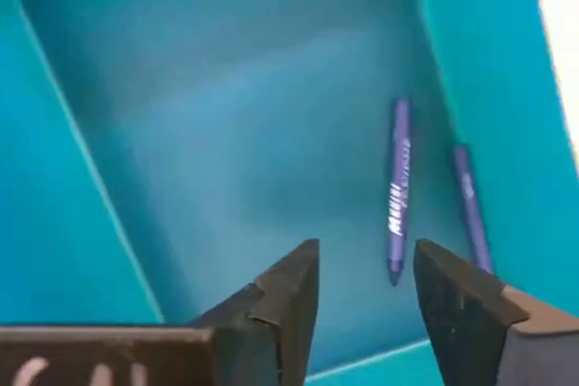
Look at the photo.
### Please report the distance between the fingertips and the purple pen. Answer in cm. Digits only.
6.3

